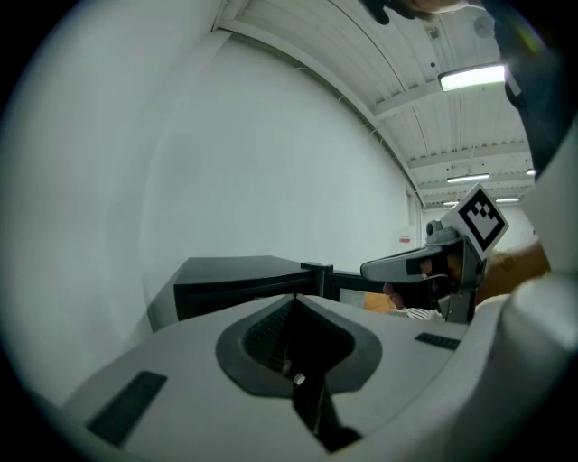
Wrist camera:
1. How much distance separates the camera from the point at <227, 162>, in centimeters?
56.2 cm
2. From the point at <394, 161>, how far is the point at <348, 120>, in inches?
66.0 in
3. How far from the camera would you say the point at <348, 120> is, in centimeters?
122.9 cm
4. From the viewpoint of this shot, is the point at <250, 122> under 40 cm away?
nope
